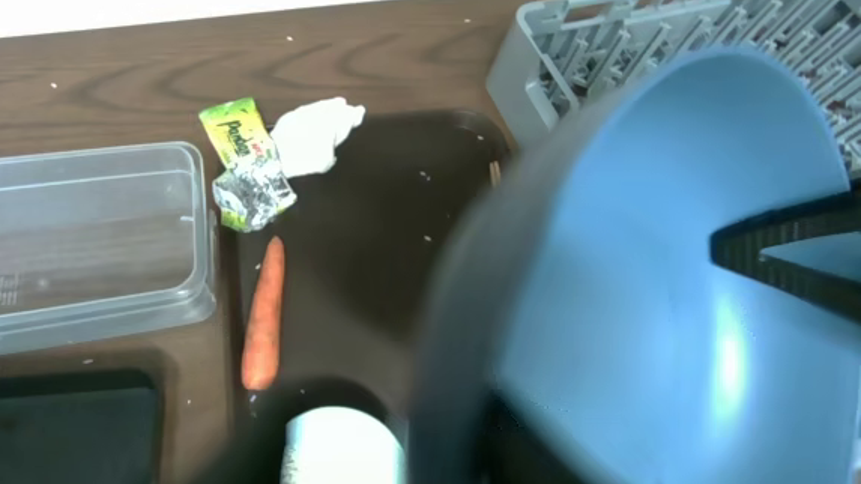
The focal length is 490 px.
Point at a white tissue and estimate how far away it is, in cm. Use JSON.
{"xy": [311, 130], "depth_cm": 49.6}
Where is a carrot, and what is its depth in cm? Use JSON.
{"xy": [262, 349], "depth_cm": 39.3}
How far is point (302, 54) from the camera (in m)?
0.574
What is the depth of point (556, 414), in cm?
16.2
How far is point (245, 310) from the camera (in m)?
0.432
